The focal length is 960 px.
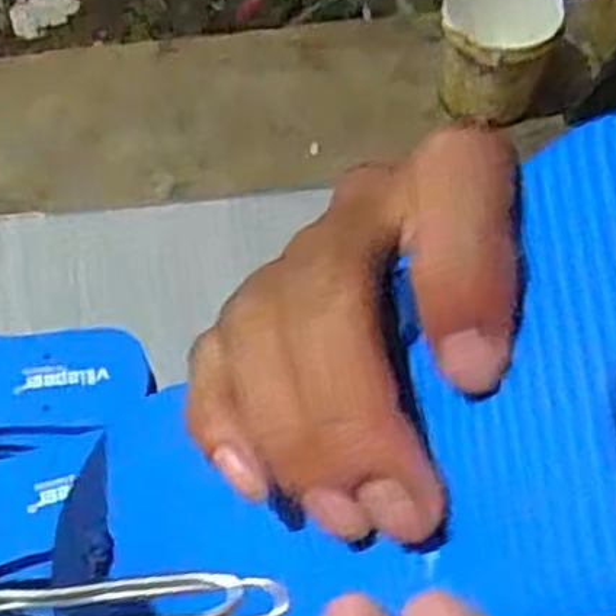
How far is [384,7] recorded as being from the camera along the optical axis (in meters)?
1.350

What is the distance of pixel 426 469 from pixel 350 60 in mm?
1014

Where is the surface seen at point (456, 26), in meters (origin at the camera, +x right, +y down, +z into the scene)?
(0.151, -0.283, 0.989)

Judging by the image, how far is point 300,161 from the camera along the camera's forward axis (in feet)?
3.479

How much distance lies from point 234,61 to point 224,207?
11.30 inches

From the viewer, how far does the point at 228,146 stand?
41.82 inches

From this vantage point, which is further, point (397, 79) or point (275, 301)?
point (397, 79)

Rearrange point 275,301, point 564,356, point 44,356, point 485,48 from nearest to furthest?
point 564,356 < point 275,301 < point 44,356 < point 485,48

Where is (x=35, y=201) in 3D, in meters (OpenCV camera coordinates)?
(-0.288, -0.112, 1.026)

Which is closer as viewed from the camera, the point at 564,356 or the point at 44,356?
the point at 564,356

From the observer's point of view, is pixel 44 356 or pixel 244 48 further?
pixel 244 48

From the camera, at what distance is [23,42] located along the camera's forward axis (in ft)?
4.705

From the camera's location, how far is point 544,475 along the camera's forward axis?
14.4 centimetres

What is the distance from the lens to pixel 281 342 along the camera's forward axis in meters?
0.168

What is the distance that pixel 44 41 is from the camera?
145.7 centimetres

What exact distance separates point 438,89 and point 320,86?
0.133m

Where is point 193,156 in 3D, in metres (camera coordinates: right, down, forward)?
(-0.124, -0.165, 1.058)

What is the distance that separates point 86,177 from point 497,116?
0.452 m

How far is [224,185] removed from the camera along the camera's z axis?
1.063m

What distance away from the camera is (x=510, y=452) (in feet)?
0.494

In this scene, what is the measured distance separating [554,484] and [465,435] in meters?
0.021

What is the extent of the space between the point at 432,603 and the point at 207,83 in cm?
99.3

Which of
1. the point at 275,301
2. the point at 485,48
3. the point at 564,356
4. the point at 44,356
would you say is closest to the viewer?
the point at 564,356
